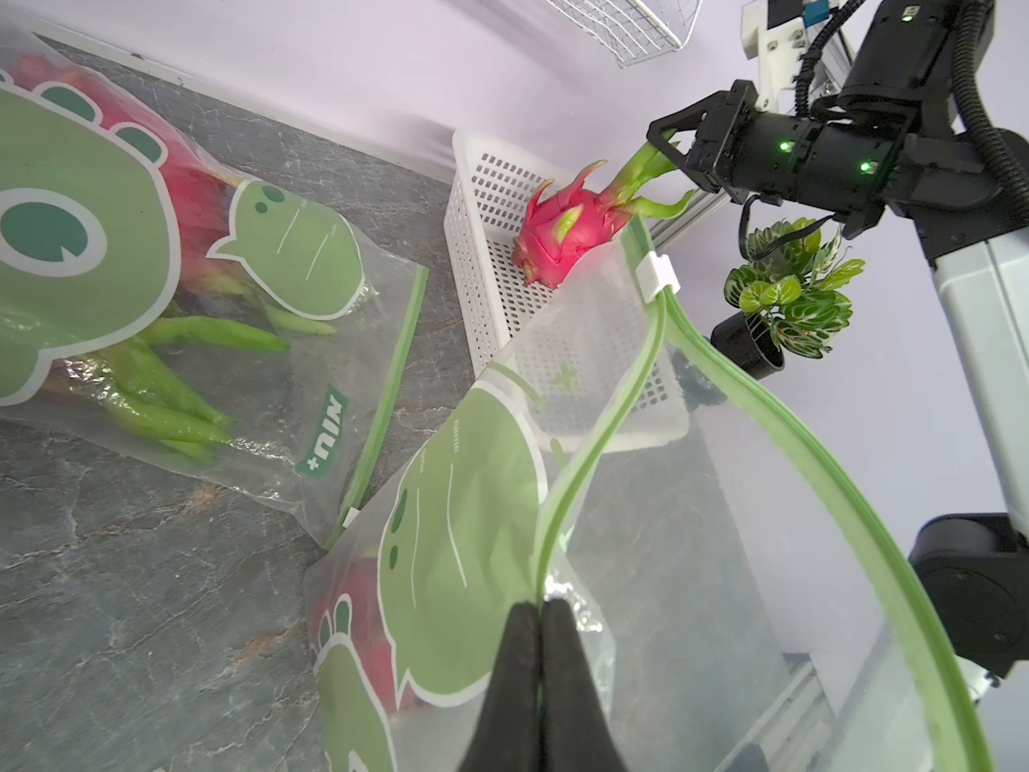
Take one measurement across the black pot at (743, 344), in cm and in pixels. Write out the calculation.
Real span ≈ 9.6 cm
Edge pixels: (721, 322), (782, 368)
Span in pixels = √((782 - 721)² + (368 - 322)²) = 76 px
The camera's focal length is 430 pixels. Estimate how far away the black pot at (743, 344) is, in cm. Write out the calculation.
Distance from the camera = focal length · real span / span in pixels = 430 · 9.6 / 76 = 54.3 cm
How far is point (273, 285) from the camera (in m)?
0.30
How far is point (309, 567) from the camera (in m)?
0.32
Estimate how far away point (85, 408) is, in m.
0.23
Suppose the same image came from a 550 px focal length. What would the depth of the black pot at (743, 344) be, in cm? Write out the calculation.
Distance from the camera = focal length · real span / span in pixels = 550 · 9.6 / 76 = 69.5 cm
